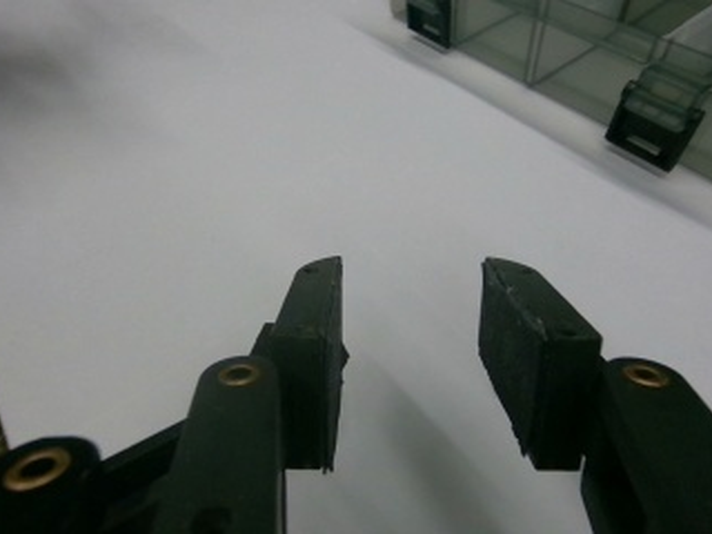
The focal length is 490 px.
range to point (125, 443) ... 13 cm
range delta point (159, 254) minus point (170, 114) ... -5 cm
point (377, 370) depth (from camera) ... 14 cm
